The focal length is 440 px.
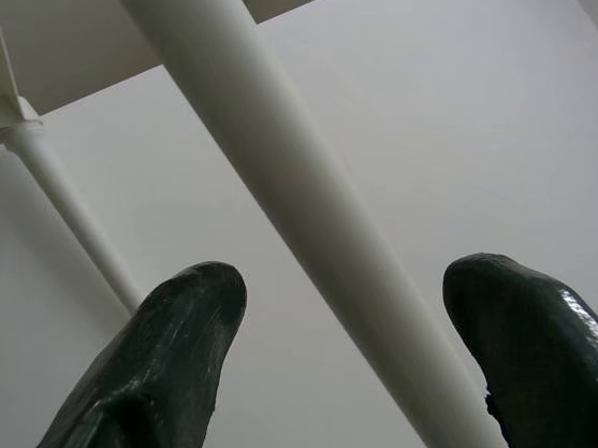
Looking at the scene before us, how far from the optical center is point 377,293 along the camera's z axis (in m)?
0.09

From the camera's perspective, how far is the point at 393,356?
0.308 ft

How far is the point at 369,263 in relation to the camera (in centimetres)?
8.6

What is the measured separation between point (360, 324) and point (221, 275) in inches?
1.23

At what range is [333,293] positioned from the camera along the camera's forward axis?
91mm

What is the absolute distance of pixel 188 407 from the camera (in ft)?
0.21

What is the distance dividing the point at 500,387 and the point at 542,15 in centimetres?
96.9

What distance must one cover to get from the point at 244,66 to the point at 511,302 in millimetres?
62

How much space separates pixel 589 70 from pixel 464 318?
3.178 feet

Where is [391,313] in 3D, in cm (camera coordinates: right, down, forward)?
(1.9, 1.8, 8.9)

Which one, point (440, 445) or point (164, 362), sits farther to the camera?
point (440, 445)

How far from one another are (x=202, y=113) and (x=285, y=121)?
0.01 m

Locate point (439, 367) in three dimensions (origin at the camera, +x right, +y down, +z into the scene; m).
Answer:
(0.031, 0.032, 0.095)

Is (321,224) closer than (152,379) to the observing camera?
No

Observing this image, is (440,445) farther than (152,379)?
Yes

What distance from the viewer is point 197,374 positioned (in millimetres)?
69

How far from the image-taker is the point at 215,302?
81 millimetres

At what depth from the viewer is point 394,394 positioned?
0.327 ft

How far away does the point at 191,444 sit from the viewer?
0.07m

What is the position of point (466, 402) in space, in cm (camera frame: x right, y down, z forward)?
(3.8, 4.0, 9.7)

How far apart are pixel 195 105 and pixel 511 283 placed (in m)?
0.07
